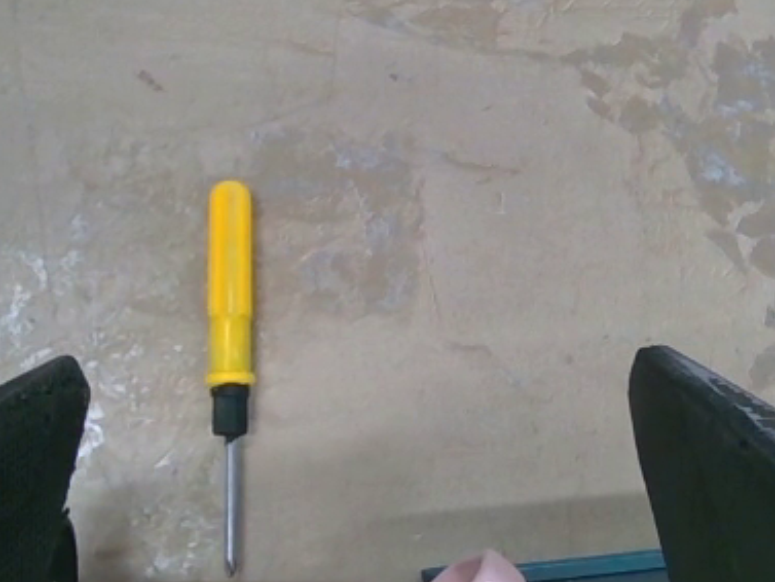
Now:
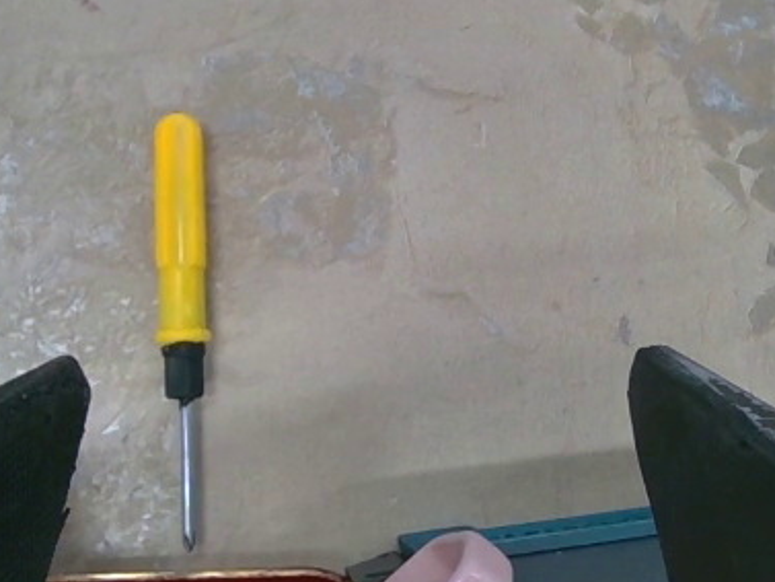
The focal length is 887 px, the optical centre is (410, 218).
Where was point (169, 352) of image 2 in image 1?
[217, 393]
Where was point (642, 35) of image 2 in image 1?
[647, 116]
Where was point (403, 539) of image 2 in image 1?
[427, 572]
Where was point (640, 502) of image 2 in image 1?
[647, 539]
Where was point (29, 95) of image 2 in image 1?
[100, 163]
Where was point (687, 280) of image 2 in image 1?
[691, 338]
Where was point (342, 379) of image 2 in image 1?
[372, 422]
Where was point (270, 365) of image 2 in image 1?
[307, 408]
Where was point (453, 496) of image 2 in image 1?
[474, 533]
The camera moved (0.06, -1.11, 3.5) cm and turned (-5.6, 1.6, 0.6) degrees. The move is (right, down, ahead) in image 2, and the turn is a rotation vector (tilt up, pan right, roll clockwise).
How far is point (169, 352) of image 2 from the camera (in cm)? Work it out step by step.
Match in image 1: (217, 393)
Lens distortion: small
Without the rotation = (217, 393) rotated by (5.6, -1.6, -0.6) degrees = (195, 307)
Parallax in y = 307 - 352 = -45 px
Pixels from centre = 307 - 218 = 89 px
Depth = (focal length * move down - pixels from centre * move ahead) / parallax = (887 * (-1.11) - 89 * 3.5) / (-45) = (-984.57 - 311.5) / (-45) = -1296.07 / (-45) = 28.8 cm
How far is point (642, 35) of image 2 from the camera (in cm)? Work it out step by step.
Match in image 1: (647, 116)
Lens distortion: small
Without the rotation = (647, 116) rotated by (5.6, -1.6, -0.6) degrees = (623, 26)
Parallax in x = 623 - 642 = -19 px
Pixels from centre = 623 - 410 = 213 px
Depth = (focal length * move right - pixels from centre * move ahead) / parallax = (887 * 0.06 - 213 * 3.5) / (-19) = (53.22 - 745.5) / (-19) = -692.28 / (-19) = 36.4 cm
